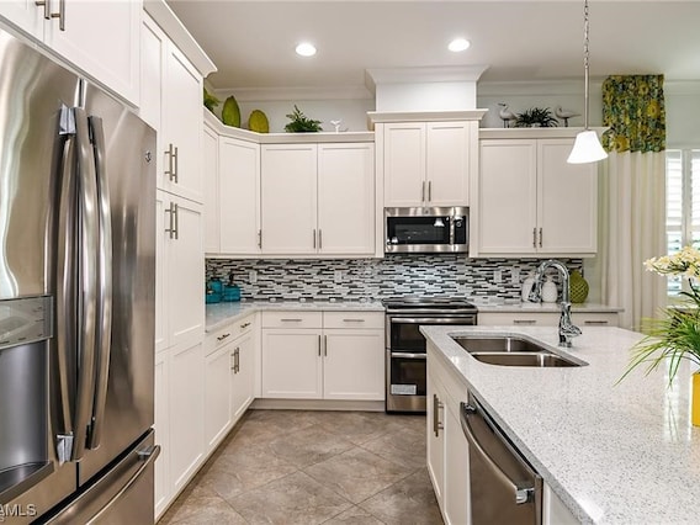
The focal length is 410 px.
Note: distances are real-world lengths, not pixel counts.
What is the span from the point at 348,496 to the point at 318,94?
11.2 ft

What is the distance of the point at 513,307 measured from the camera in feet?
11.1

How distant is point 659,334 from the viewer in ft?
3.35

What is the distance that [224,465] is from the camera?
99.4 inches

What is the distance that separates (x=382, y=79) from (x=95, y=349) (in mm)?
3325

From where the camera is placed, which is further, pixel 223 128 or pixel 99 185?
pixel 223 128

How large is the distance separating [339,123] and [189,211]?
198 cm

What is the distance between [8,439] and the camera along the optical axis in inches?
32.1

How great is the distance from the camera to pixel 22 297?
32.7 inches

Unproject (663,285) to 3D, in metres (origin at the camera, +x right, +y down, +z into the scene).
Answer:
(2.87, 0.21, 3.76)

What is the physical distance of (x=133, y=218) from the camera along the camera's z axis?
4.26 ft

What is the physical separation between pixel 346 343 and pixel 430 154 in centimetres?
177

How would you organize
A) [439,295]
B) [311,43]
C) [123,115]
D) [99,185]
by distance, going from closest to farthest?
[99,185]
[123,115]
[311,43]
[439,295]

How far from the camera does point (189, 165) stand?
215cm

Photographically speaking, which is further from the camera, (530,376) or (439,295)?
(439,295)

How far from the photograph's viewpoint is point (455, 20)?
2.82 metres

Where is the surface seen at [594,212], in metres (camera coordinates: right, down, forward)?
(2.11, -0.43, 3.55)

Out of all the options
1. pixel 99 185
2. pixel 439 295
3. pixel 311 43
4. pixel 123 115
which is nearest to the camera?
pixel 99 185

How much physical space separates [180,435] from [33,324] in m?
1.40

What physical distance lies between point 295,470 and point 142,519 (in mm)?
1237

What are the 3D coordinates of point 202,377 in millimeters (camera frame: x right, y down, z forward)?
(-839, 656, 2310)

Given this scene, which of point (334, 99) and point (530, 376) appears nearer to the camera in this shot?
point (530, 376)

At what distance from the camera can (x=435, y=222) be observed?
11.6ft
